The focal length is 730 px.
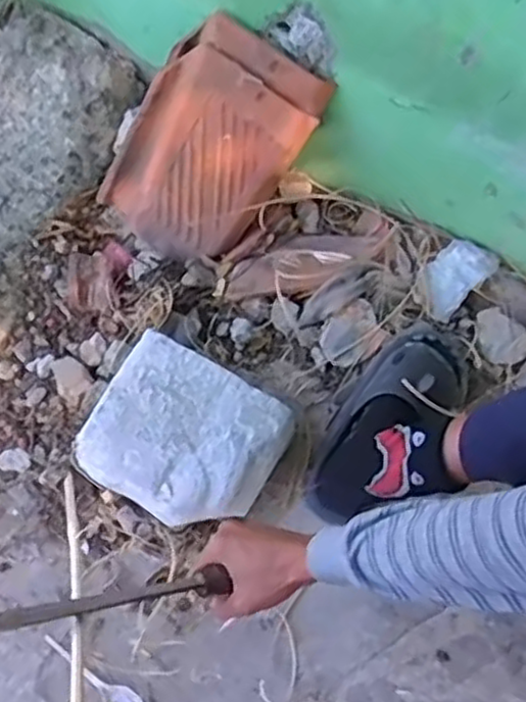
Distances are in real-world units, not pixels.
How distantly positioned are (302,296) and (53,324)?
1.175ft

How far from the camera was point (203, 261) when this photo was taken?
1.071m

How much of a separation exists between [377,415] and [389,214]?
32.7 centimetres

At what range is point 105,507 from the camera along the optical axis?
0.940 meters

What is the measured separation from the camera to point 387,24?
0.841 metres

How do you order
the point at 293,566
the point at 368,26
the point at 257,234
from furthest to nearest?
1. the point at 257,234
2. the point at 368,26
3. the point at 293,566

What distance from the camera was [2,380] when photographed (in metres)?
1.011

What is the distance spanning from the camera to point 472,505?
0.570m

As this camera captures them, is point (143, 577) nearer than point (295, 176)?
Yes

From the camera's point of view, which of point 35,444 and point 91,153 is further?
point 91,153

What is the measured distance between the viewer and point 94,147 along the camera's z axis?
1.115 m

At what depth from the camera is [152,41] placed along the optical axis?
1.068 meters

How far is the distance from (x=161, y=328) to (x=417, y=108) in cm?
43.1

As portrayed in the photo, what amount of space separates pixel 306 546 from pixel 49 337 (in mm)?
519

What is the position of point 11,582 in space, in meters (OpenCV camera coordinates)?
(-0.320, 0.295, 0.908)

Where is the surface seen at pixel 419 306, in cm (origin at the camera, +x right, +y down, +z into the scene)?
(22.2, -6.3, 104.2)

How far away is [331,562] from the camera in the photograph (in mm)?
654

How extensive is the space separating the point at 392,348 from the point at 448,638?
376 mm

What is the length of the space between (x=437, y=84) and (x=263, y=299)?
1.165 feet

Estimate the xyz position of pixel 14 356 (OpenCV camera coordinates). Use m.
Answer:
(-0.352, 0.008, 1.023)

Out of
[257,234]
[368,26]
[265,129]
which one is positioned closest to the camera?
[368,26]

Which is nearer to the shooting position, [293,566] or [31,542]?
[293,566]

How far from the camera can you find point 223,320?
1044 mm
